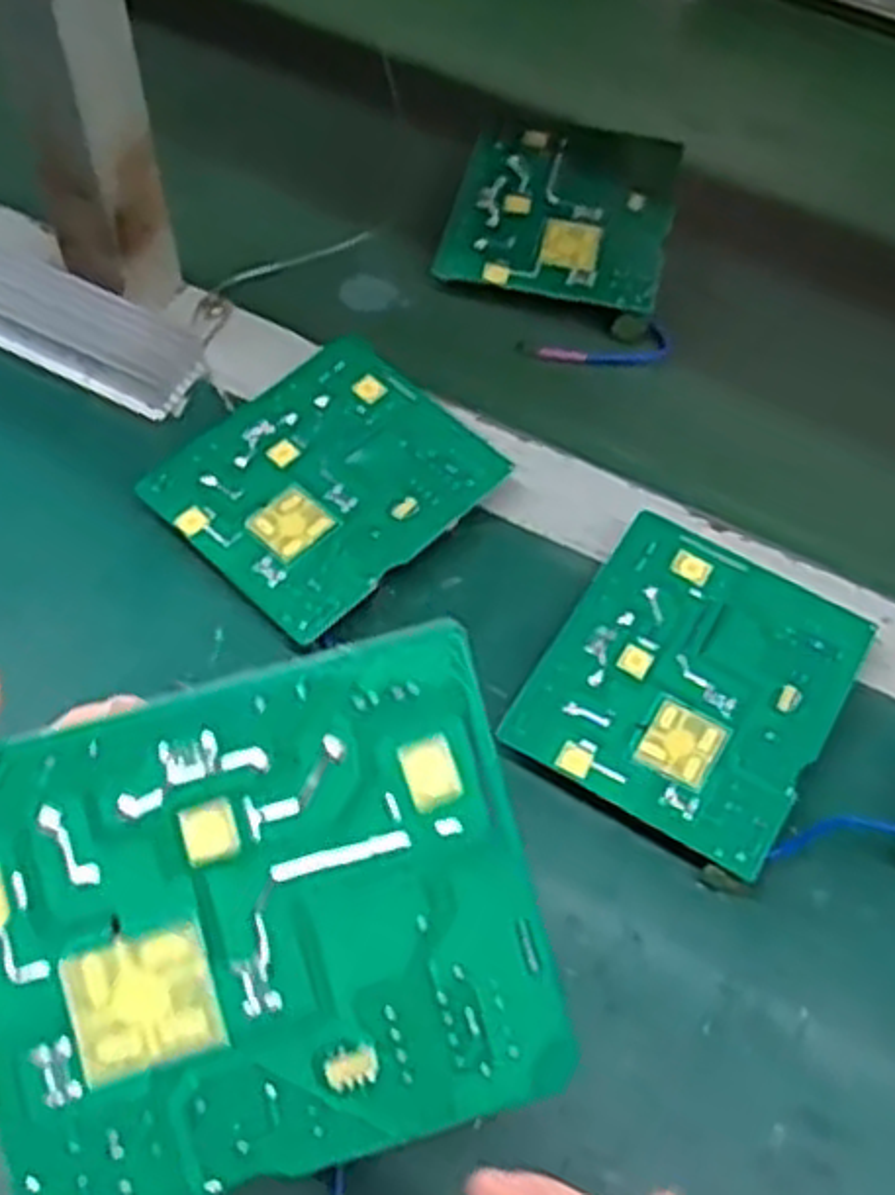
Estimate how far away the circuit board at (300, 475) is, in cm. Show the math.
Opposite edges: (215, 571), (426, 393)
True size ≈ 12.5 cm
Apparent size = √((426 - 215)² + (571 - 393)²) = 276 px
Focal length ≈ 1250 px
Distance from the camera = focal length · true size / apparent size = 1250 · 12.5 / 276 = 56.6 cm
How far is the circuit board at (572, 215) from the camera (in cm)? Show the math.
Opposite edges: (459, 184), (665, 242)
True size ≈ 11.6 cm
Apparent size = √((665 - 459)² + (242 - 184)²) = 214 px
Distance from the camera = focal length · true size / apparent size = 1250 · 11.6 / 214 = 67.8 cm
